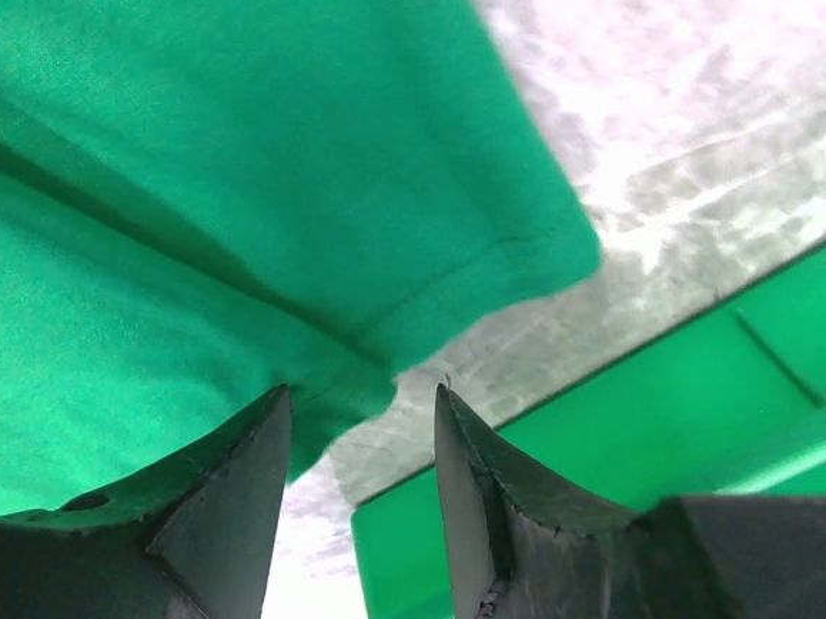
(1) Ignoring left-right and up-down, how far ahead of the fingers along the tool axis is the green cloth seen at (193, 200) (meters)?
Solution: ~0.012 m
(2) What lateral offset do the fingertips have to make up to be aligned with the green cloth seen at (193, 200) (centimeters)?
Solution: left by 3.3 cm
